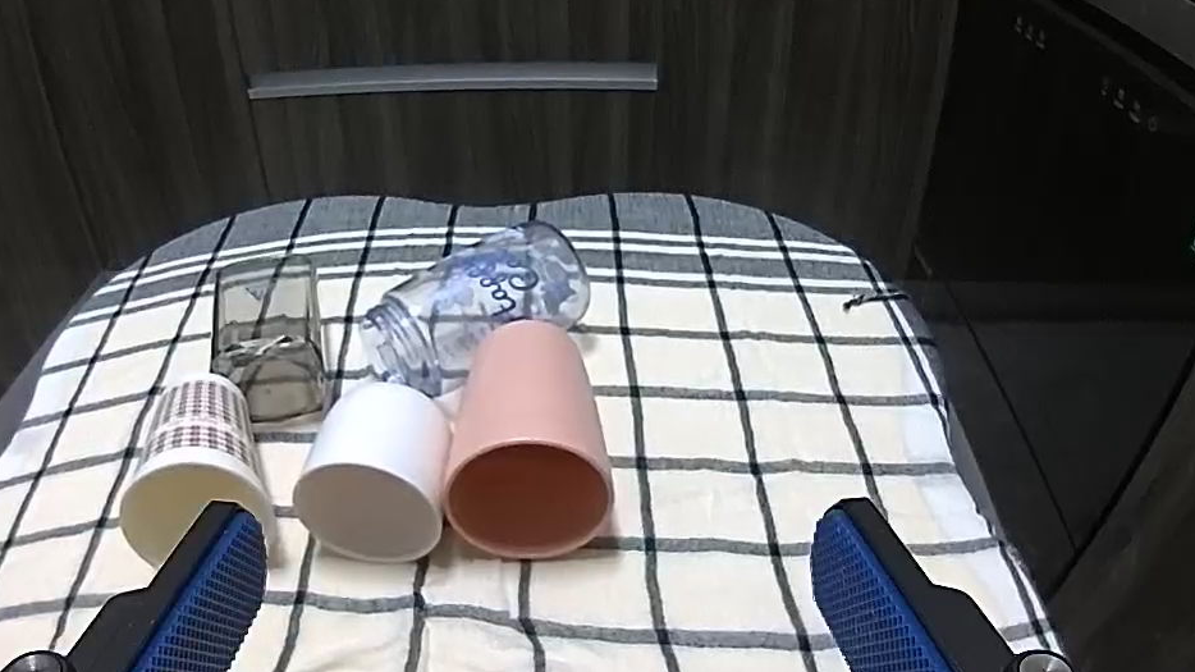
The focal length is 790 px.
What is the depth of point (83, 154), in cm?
116.8
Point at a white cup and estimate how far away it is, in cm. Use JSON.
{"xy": [366, 494], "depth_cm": 32.7}
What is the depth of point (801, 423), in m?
0.42
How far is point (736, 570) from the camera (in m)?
0.34
